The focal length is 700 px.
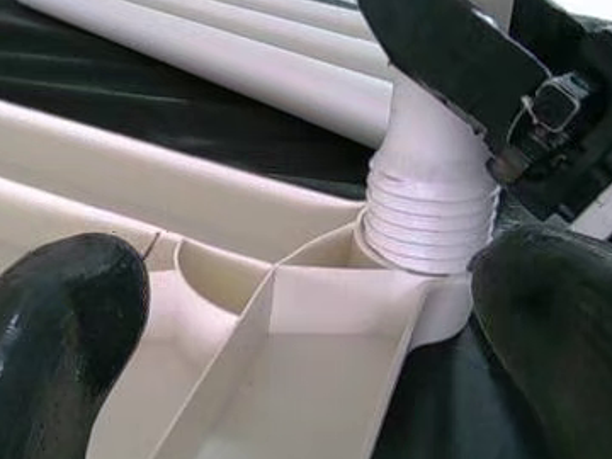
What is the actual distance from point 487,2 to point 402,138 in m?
0.050

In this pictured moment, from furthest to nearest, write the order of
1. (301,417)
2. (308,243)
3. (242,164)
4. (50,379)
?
(242,164), (308,243), (301,417), (50,379)

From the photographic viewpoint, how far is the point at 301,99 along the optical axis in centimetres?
39.4

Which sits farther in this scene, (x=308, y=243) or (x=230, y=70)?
(x=230, y=70)

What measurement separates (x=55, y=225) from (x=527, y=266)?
0.211m

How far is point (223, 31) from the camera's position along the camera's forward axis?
44.5 centimetres

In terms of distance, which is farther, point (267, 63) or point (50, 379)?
point (267, 63)

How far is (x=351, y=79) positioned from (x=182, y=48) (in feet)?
0.390

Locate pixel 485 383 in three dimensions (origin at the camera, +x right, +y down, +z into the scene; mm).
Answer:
(62, 53, 244)

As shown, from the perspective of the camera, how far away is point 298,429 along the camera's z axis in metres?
0.200

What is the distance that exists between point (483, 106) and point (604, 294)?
0.134m

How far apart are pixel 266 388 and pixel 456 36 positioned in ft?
0.390

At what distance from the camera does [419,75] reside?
224mm

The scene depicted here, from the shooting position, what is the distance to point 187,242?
0.813ft

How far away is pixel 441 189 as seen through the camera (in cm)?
23.4

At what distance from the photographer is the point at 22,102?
0.388m

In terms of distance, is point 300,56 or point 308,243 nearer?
point 308,243

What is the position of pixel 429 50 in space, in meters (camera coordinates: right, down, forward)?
(0.037, -0.055, 0.214)

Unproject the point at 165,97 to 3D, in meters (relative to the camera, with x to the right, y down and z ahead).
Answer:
(-0.085, -0.080, 0.411)

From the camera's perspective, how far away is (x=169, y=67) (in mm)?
451

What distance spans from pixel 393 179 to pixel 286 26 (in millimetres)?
247

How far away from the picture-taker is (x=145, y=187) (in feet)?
0.937

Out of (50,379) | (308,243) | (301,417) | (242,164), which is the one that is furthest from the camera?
(242,164)
